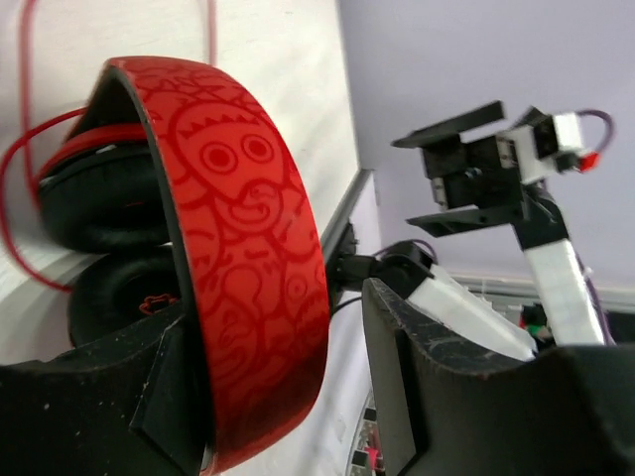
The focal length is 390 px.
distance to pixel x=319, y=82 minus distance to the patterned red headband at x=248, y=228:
0.44m
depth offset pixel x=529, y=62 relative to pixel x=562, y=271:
0.14m
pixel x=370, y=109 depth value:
0.77m
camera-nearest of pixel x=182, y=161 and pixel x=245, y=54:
pixel x=182, y=161
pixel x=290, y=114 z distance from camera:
0.46m
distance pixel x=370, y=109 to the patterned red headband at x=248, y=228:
0.74m
